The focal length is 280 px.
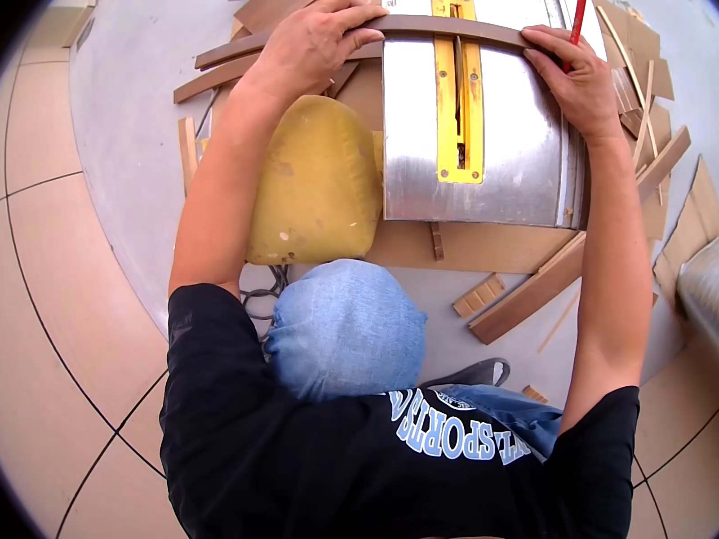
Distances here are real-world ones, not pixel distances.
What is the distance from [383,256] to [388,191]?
0.317 metres

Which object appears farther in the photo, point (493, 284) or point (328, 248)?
point (493, 284)

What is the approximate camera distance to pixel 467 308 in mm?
612

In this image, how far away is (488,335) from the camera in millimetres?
625

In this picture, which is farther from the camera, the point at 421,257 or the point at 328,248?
the point at 421,257

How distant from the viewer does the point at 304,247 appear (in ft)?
1.215

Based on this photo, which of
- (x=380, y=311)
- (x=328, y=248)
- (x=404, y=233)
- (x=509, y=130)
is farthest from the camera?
(x=404, y=233)

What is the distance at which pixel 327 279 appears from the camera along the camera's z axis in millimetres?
238

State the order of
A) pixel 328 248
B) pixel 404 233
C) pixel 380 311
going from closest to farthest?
1. pixel 380 311
2. pixel 328 248
3. pixel 404 233

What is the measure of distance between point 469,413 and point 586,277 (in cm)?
20.5

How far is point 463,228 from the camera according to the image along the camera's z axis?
21.92 inches

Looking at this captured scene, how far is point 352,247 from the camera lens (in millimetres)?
373

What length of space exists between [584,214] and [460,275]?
0.352m

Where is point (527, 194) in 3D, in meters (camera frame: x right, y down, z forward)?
(0.184, -0.084, 0.259)

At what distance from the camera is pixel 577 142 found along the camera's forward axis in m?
0.228

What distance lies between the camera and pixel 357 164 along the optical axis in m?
0.343

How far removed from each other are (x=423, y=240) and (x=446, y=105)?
34.4 centimetres

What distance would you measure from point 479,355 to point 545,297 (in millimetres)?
233

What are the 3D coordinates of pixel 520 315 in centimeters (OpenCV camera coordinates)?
(38.9, 11.2, 58.9)

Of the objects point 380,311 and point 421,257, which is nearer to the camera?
point 380,311

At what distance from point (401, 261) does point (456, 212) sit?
312mm

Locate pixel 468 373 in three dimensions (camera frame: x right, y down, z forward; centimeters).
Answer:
(28.4, 27.6, 65.8)

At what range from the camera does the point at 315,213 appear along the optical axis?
0.335m
